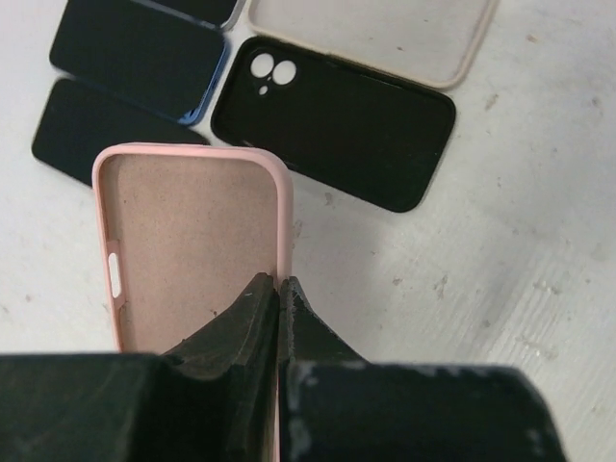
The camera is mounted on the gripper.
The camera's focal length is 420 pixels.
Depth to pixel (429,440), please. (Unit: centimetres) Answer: 3.0 cm.
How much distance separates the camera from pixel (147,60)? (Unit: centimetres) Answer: 30.3 cm.
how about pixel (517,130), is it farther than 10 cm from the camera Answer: Yes.
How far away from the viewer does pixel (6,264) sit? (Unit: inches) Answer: 13.3 in.
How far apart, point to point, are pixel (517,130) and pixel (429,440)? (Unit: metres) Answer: 0.258 m.
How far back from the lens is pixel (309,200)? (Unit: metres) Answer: 0.278 m.
